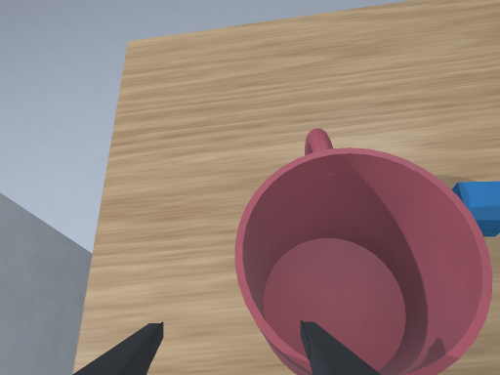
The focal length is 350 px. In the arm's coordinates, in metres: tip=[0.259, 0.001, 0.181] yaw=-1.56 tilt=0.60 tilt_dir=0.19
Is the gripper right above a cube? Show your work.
Cube: at (481, 204)
Where the gripper would land if it went straight down: (261, 355)
Offset right in the image ≈ 0.135 m
Offset up in the image ≈ 0.078 m
Image right, in the arm's axes = (cos(yaw), sin(yaw)) = (cos(-1.56), sin(-1.56)) = (0.011, -1.000)
Image up, in the arm's axes = (-sin(yaw), cos(yaw)) = (1.000, 0.011)
Move = offset right · image right + offset up · image up = 0.135 · (0.011, -1.000) + 0.078 · (1.000, 0.011) = (0.079, -0.134) m
Goal = tip + move = (0.259, 0.001) + (0.079, -0.134) = (0.338, -0.133) m
Length of the move = √(0.079² + (-0.134)²) = 0.156 m
Lined up (within 0.02 m)? 0.156 ≥ 0.02, so no
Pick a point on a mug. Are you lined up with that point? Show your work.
Mug: at (363, 260)
Where the gripper would land if it went straight down: (261, 355)
Offset right in the image ≈ 0.067 m
Offset up in the image ≈ 0.053 m
Image right, in the arm's axes = (cos(yaw), sin(yaw)) = (cos(-1.56), sin(-1.56)) = (0.011, -1.000)
Image up, in the arm's axes = (-sin(yaw), cos(yaw)) = (1.000, 0.011)
Move = offset right · image right + offset up · image up = 0.067 · (0.011, -1.000) + 0.053 · (1.000, 0.011) = (0.054, -0.066) m
Goal = tip + move = (0.259, 0.001) + (0.054, -0.066) = (0.313, -0.065) m
Length of the move = √(0.054² + (-0.066)²) = 0.085 m
Lined up (within 0.02 m)? 0.085 ≥ 0.02, so no
